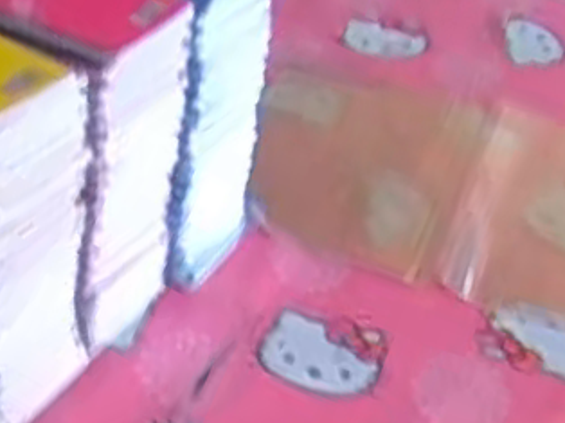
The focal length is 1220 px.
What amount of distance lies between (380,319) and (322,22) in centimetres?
43.5

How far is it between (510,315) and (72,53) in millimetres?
392

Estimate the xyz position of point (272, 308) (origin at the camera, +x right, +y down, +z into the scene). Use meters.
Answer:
(-0.007, 0.067, 0.846)

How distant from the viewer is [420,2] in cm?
128.7

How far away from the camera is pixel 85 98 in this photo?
65.0 cm

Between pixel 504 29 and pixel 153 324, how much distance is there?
62.7 centimetres

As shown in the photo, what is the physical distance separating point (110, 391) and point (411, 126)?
1.546 feet

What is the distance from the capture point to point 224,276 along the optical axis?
864 mm

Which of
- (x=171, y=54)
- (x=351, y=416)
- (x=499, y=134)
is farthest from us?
(x=499, y=134)

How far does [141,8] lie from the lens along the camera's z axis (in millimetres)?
694

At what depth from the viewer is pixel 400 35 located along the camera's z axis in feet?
4.006

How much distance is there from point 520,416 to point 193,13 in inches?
12.92

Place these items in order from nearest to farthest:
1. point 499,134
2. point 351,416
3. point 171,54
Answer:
1. point 171,54
2. point 351,416
3. point 499,134

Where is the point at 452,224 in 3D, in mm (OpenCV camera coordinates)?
(182, 14, 1345)

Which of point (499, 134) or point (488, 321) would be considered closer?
point (488, 321)

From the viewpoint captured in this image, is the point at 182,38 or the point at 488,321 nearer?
the point at 182,38

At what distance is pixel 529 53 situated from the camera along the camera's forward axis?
129.3cm

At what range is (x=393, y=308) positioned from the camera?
870mm

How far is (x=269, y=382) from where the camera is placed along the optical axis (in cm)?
80.2

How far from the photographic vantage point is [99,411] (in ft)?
2.534

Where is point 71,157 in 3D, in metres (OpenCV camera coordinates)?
(-0.116, -0.030, 0.663)

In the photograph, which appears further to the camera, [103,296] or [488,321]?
[488,321]

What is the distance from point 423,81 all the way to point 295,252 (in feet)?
1.000
